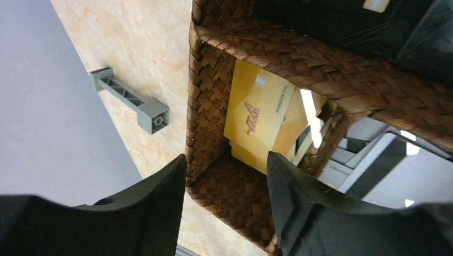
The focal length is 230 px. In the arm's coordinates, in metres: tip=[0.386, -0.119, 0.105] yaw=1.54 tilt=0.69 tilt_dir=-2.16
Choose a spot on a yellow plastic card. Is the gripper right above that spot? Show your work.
Yellow plastic card: at (257, 114)
Spot straight below the gripper: (273, 120)
Offset right in the picture ~ -0.016 m
Offset up in the picture ~ 0.002 m
Picture right, in the arm's axes = (cos(yaw), sin(yaw)) = (cos(1.54), sin(1.54)) = (0.031, 1.000)
Picture up, in the arm's axes = (-sin(yaw), cos(yaw)) = (-1.000, 0.031)
Move = offset right * picture right + offset up * picture up = -0.016 * (0.031, 1.000) + 0.002 * (-1.000, 0.031) = (-0.002, -0.016) m
Target = tip + move = (0.386, -0.119) + (-0.002, -0.016) = (0.384, -0.135) m
Distance to move = sqrt((-0.002)**2 + (-0.016)**2) = 0.016 m
Lined up (within 0.02 m)? 0.016 < 0.02, so yes
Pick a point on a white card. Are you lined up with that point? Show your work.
White card: at (342, 169)
Spot straight below the gripper: (273, 120)
Offset right in the picture ~ 0.060 m
Offset up in the picture ~ -0.029 m
Picture right, in the arm's axes = (cos(yaw), sin(yaw)) = (cos(1.54), sin(1.54)) = (0.031, 1.000)
Picture up, in the arm's axes = (-sin(yaw), cos(yaw)) = (-1.000, 0.031)
Move = offset right * picture right + offset up * picture up = 0.060 * (0.031, 1.000) + (-0.029) * (-1.000, 0.031) = (0.031, 0.059) m
Target = tip + move = (0.386, -0.119) + (0.031, 0.059) = (0.417, -0.060) m
Distance to move = sqrt(0.031**2 + 0.059**2) = 0.067 m
Lined up (within 0.02 m)? 0.067 >= 0.02, so no
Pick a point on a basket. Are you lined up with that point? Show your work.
Basket: at (208, 86)
Spot straight below the gripper: (273, 120)
Offset right in the picture ~ -0.038 m
Offset up in the picture ~ 0.033 m
Picture right, in the arm's axes = (cos(yaw), sin(yaw)) = (cos(1.54), sin(1.54)) = (0.031, 1.000)
Picture up, in the arm's axes = (-sin(yaw), cos(yaw)) = (-1.000, 0.031)
Move = offset right * picture right + offset up * picture up = -0.038 * (0.031, 1.000) + 0.033 * (-1.000, 0.031) = (-0.034, -0.037) m
Target = tip + move = (0.386, -0.119) + (-0.034, -0.037) = (0.352, -0.156) m
Distance to move = sqrt((-0.034)**2 + (-0.037)**2) = 0.050 m
Lined up (within 0.02 m)? 0.050 >= 0.02, so no
